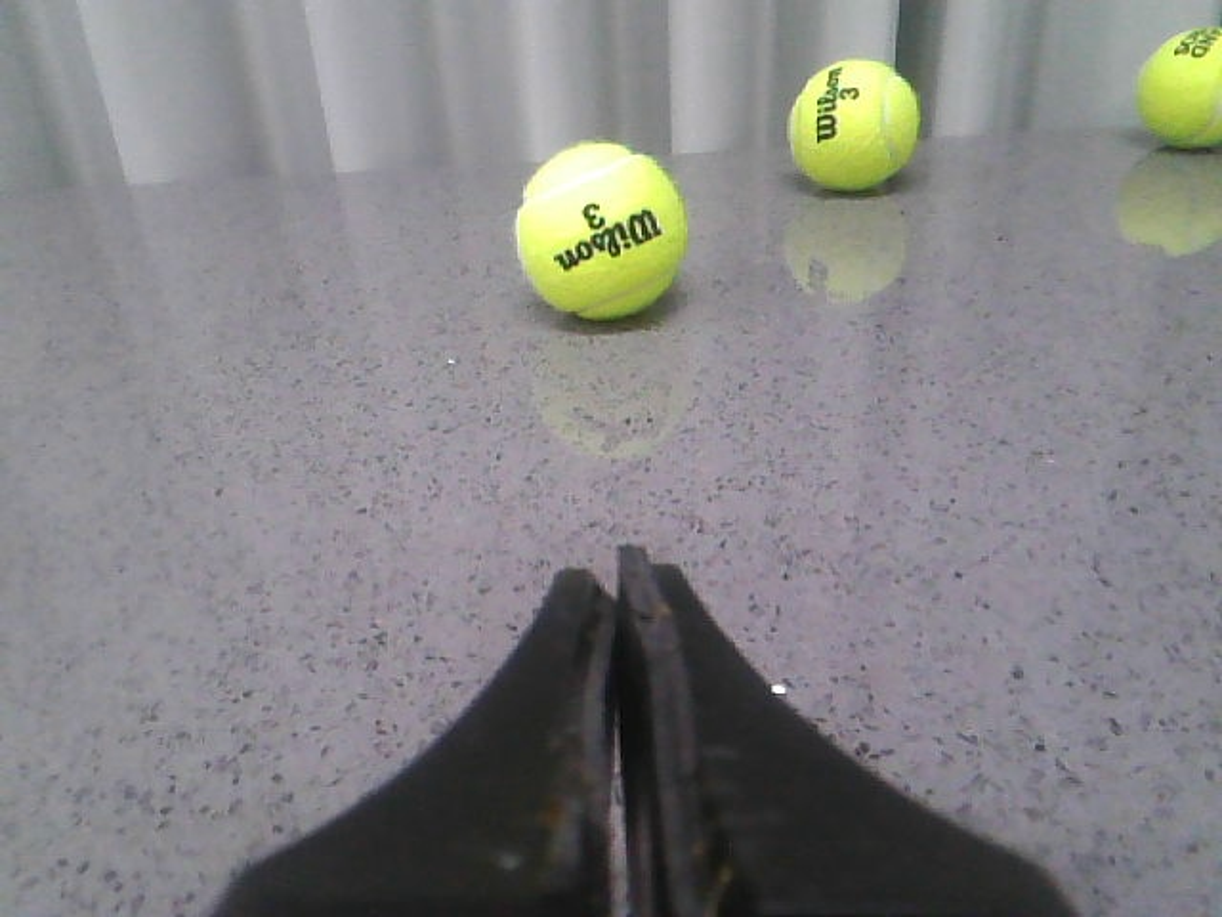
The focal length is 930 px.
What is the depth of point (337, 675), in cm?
20.9
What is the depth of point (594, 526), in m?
0.254
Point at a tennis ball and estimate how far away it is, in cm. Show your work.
Position in the image: (600, 214)
Endpoints: (601, 142), (601, 319)
Apparent span = 319 − 142 = 177 px
Real span ≈ 6.8 cm
Depth = focal length × real span / apparent span = 930 × 6.8 / 177 = 35.7 cm
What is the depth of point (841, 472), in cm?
26.8
